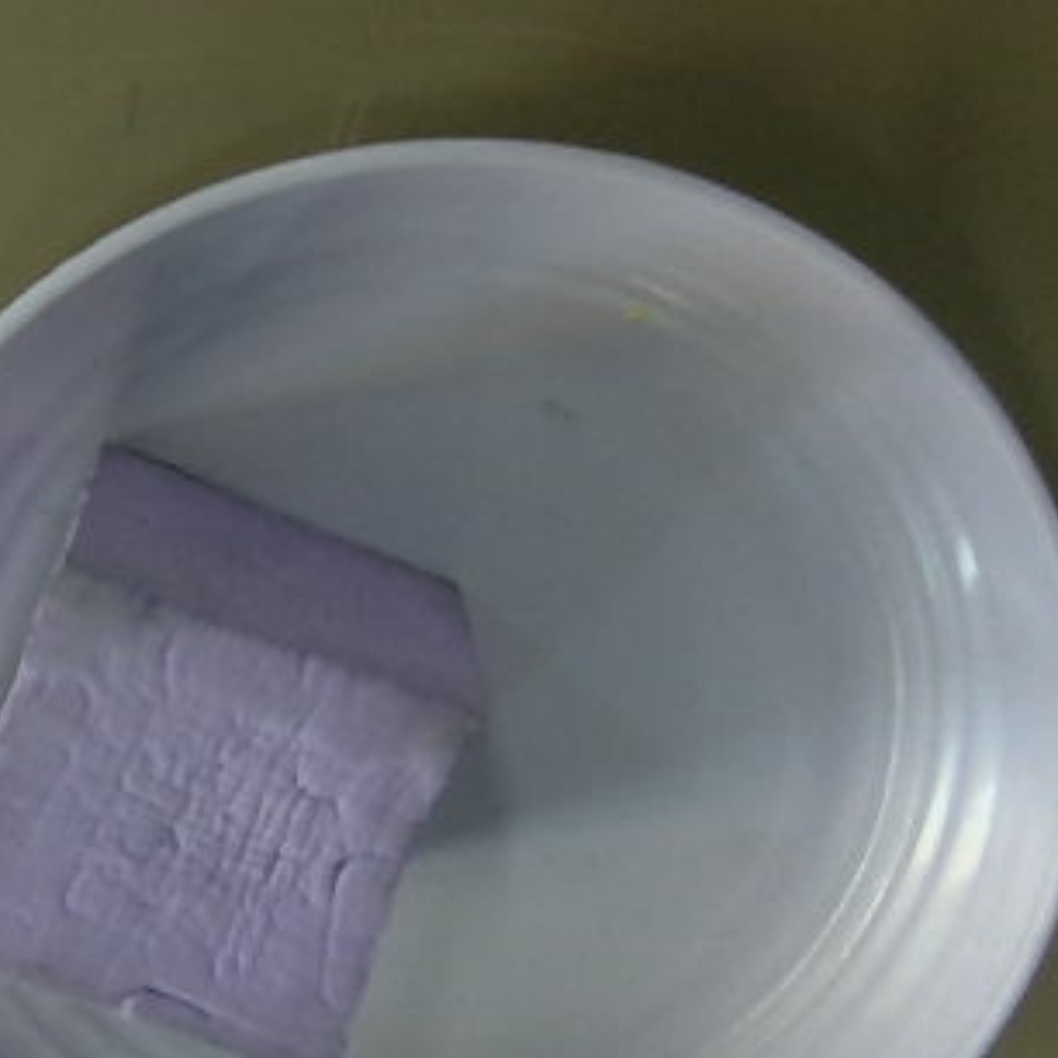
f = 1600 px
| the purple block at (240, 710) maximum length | 8 cm |
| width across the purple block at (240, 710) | 5 cm |
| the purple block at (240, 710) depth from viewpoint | 20 cm |
